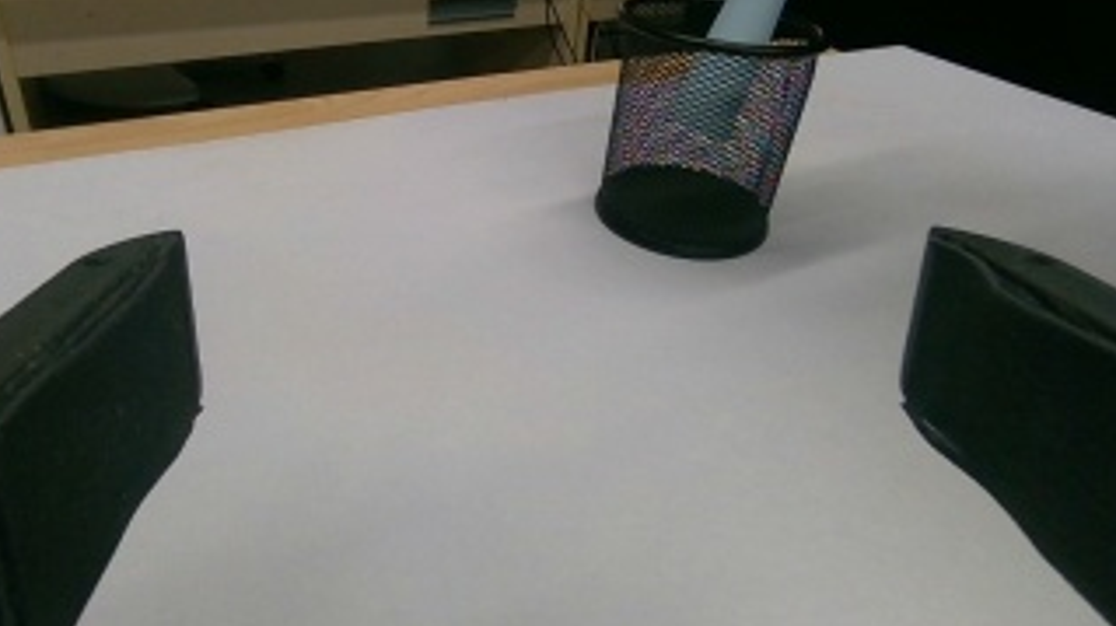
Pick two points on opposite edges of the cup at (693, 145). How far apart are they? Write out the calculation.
Actual size: about 9.5 cm
Endpoints: (666, 254), (719, 44)
Size in pixels = sqrt((719 - 666)^2 + (254 - 44)^2) = 217 px
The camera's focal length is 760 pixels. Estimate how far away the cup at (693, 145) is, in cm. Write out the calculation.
Distance = focal length * actual size / size in pixels = 760 * 9.5 / 217 = 33.3 cm
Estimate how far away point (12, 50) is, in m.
1.262
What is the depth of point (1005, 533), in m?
0.214
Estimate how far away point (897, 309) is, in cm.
31.0
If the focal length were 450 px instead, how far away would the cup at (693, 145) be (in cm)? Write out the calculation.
Distance = focal length * actual size / size in pixels = 450 * 9.5 / 217 = 19.7 cm
